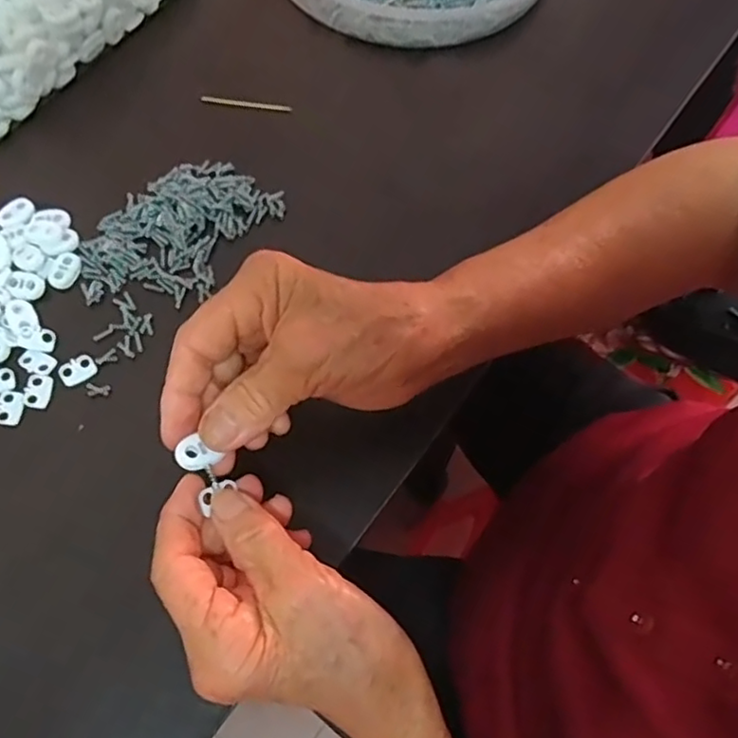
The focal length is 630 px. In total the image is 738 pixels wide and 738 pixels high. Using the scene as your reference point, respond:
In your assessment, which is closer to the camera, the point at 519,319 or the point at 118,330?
the point at 519,319

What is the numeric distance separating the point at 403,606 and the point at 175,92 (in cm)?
42.4

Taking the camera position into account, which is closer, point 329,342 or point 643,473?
point 329,342

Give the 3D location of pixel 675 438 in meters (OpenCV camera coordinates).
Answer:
(0.175, 0.042, 0.376)

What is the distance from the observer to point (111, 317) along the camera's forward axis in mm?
344

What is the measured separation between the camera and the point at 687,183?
1.055ft

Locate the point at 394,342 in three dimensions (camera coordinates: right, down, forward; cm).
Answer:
(0.9, -0.9, 24.7)

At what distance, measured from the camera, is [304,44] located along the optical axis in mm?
450

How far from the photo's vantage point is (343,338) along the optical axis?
24.3cm

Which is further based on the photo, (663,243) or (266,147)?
(266,147)

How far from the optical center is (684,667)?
0.26m

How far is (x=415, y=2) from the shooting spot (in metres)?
0.47

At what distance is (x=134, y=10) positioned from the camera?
1.402 feet

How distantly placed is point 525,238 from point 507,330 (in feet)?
0.15

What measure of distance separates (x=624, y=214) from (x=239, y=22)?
11.90 inches

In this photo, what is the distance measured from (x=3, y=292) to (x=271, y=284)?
0.18m

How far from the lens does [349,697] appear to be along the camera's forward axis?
0.22 meters

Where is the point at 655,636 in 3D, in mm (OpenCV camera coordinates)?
(126, 119, 279)

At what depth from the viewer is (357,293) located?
0.25m

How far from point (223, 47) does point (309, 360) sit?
305 millimetres

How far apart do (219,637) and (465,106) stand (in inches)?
14.37

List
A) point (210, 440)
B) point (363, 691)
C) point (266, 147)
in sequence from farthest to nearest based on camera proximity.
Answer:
point (266, 147)
point (210, 440)
point (363, 691)

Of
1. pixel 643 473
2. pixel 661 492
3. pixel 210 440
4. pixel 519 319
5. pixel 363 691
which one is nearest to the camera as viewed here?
pixel 363 691
